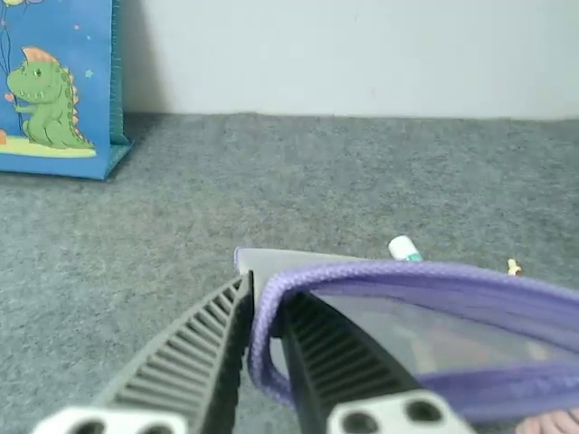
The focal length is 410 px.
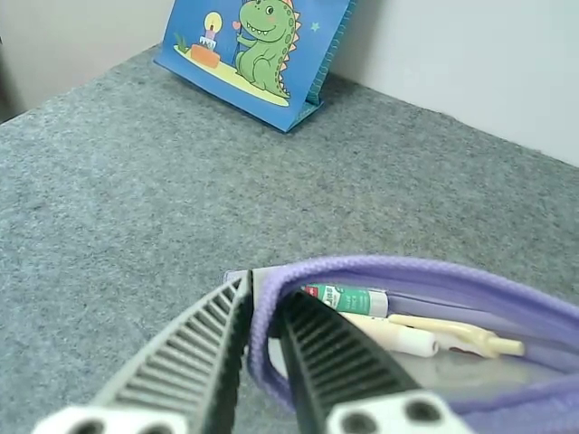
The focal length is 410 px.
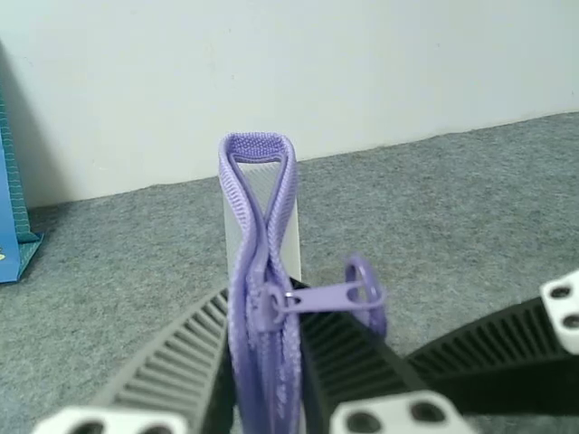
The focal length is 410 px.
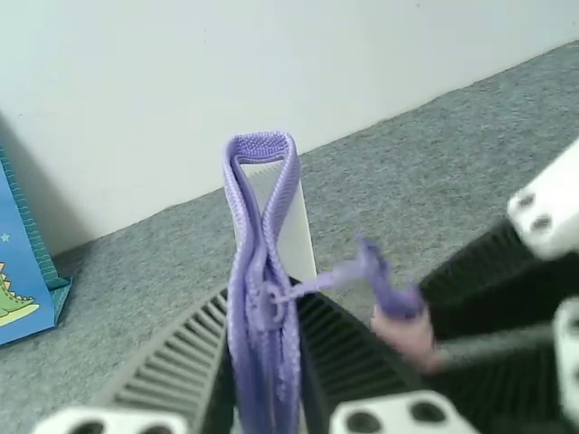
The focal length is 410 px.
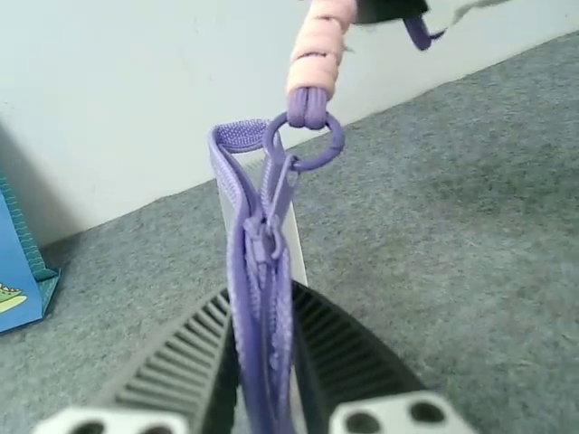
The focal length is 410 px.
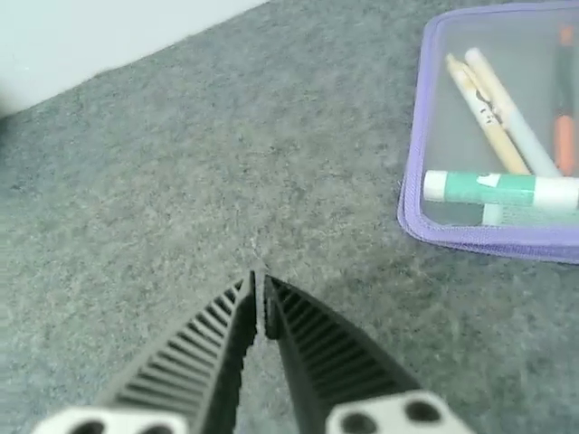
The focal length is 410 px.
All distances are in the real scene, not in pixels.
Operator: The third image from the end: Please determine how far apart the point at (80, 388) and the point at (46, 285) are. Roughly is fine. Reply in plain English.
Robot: The point at (46, 285) lies at a distance from the point at (80, 388) of about 14 centimeters.
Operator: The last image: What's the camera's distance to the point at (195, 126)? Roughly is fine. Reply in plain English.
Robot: Measured from the camera, the point at (195, 126) is 37 centimeters away.
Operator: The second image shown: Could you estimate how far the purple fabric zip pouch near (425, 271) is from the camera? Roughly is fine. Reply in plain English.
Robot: The purple fabric zip pouch near (425, 271) sits 14 centimeters from the camera.
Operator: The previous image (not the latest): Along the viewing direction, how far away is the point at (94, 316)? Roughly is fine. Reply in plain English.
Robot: Judging by eye, the point at (94, 316) is 43 centimeters from the camera.
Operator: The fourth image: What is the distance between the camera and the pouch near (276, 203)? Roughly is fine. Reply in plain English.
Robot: Judging by eye, the pouch near (276, 203) is 13 centimeters from the camera.
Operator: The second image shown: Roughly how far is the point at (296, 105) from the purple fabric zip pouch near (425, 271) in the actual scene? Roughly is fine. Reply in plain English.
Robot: Going straight from the point at (296, 105) to the purple fabric zip pouch near (425, 271) covers 33 centimeters.
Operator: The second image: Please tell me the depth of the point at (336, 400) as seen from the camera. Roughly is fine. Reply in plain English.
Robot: In camera coordinates, the point at (336, 400) has a depth of 8 centimeters.
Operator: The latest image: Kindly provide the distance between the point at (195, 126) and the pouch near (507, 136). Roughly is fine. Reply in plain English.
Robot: From the point at (195, 126) to the pouch near (507, 136) it is 25 centimeters.
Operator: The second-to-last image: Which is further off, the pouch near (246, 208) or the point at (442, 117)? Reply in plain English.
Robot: Between the pouch near (246, 208) and the point at (442, 117), the greater distance from the camera belongs to the point at (442, 117).
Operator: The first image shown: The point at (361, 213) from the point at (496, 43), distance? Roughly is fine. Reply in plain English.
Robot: The distance from the point at (361, 213) to the point at (496, 43) is 26 centimeters.
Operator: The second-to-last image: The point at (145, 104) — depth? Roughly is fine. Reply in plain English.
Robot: The camera sees the point at (145, 104) at a depth of 49 centimeters.
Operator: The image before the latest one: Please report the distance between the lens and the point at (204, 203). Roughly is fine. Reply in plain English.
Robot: The scene depth at the point at (204, 203) is 53 centimeters.
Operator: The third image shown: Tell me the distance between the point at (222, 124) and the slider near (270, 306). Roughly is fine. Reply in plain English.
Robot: The vector from the point at (222, 124) to the slider near (270, 306) has a length of 46 centimeters.
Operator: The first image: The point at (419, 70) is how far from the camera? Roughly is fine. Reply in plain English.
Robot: From the lens, the point at (419, 70) is about 49 centimeters away.
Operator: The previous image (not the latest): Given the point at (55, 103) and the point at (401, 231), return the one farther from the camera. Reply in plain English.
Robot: Between the point at (55, 103) and the point at (401, 231), the one lying at greater depth is the point at (55, 103).
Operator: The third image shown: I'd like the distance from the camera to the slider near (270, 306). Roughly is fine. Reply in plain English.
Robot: In camera coordinates, the slider near (270, 306) has a depth of 10 centimeters.
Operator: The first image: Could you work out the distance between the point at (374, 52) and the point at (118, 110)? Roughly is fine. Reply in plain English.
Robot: The point at (374, 52) and the point at (118, 110) are 30 centimeters apart.
